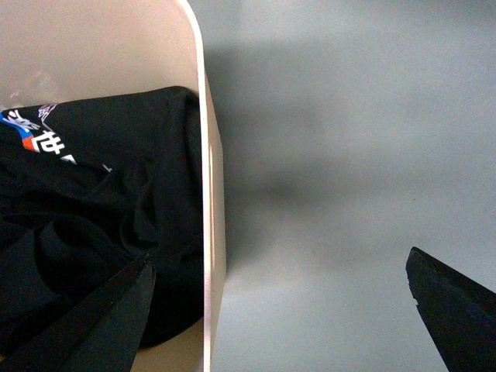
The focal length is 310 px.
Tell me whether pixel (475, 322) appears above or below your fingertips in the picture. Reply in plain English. In the picture, pixel (475, 322) is below the fingertips.
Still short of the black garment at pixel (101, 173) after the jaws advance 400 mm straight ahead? Nope.
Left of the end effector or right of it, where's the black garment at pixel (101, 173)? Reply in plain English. Relative to the end effector, the black garment at pixel (101, 173) falls on the left.
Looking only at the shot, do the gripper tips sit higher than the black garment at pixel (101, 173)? Nope.
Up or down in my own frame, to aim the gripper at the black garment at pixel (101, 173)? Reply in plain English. In the gripper frame, pointing straight at the black garment at pixel (101, 173) requires the gripper to move down.
